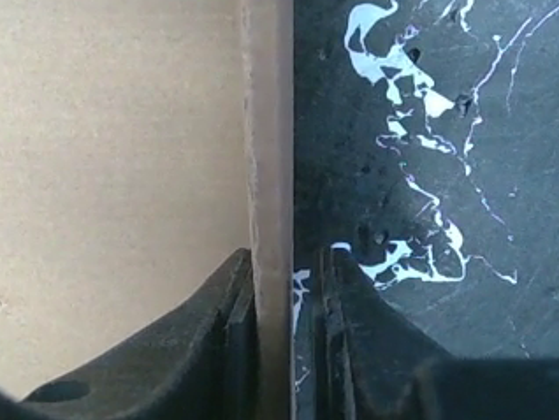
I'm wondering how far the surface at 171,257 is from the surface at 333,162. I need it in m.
0.045
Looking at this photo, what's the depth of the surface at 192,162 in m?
0.159
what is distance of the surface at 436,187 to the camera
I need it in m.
0.162
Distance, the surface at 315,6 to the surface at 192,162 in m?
0.045
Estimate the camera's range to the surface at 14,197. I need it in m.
0.167
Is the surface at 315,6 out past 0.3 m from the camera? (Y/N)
N
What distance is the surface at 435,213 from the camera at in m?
0.165
